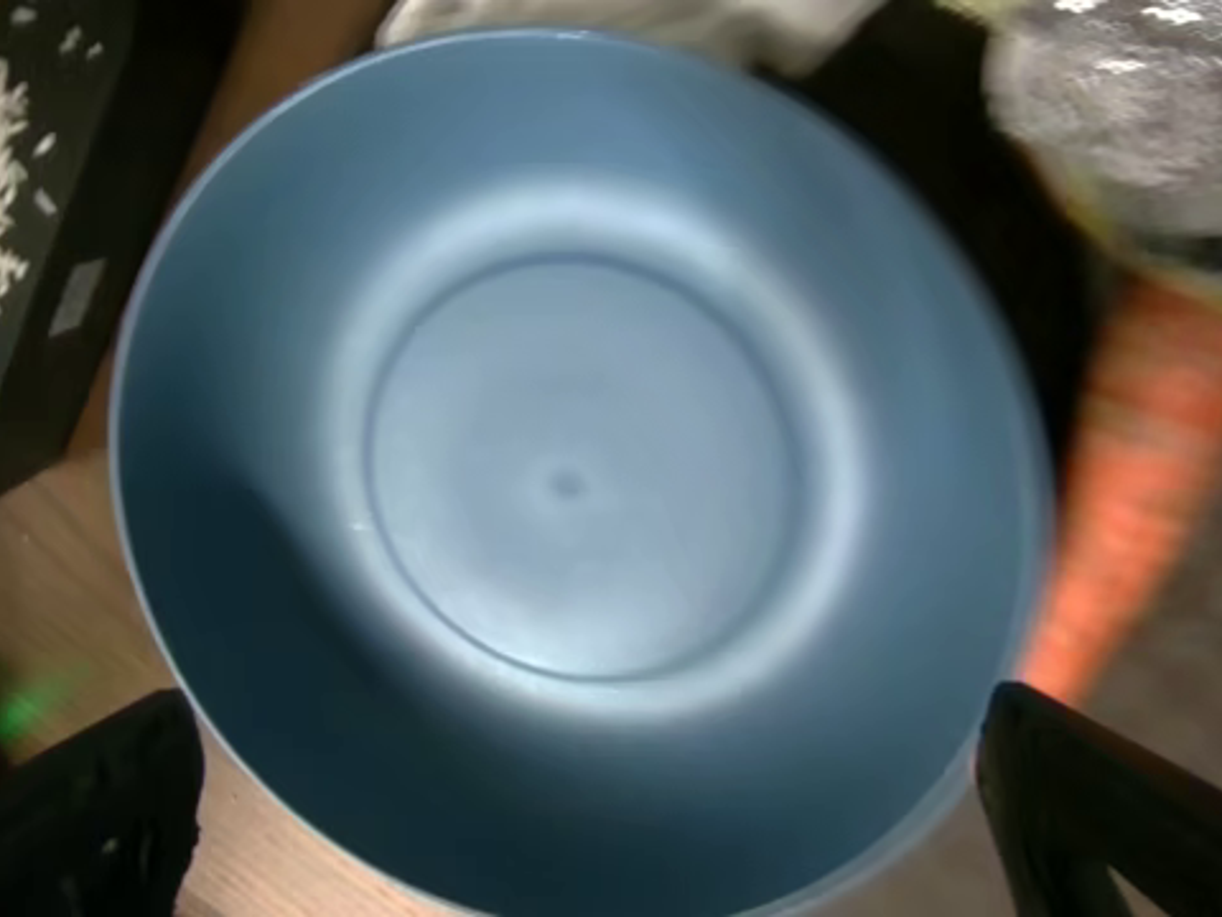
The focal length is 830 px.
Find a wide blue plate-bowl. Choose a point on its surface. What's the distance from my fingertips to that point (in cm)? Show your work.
Where the fingertips would meet: pixel (568, 758), depth ~ 9.5 cm
Wide blue plate-bowl: pixel (581, 475), depth ~ 21.9 cm
Ahead = object depth - fingertip depth = 21.9 - 9.5 = 12.4 cm
Right of the fingertips ~ 0.3 cm
Down from the fingertips ~ -3.0 cm
Straight-line distance = sqrt(ahead**2 + right**2 + down**2) = sqrt(12.4**2 + 0.3**2 + (-3.0)**2) = 12.8 cm
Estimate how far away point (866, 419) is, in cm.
19.5
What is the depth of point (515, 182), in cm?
19.6
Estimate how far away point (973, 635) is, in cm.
16.6
